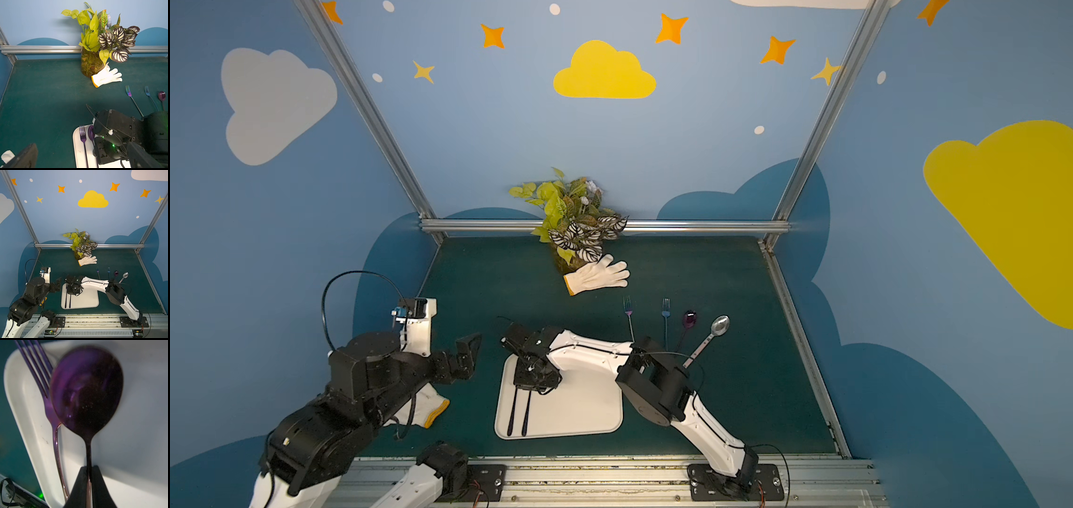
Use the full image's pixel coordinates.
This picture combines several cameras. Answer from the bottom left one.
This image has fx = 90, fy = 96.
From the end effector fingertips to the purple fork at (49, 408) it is 7.3 centimeters.
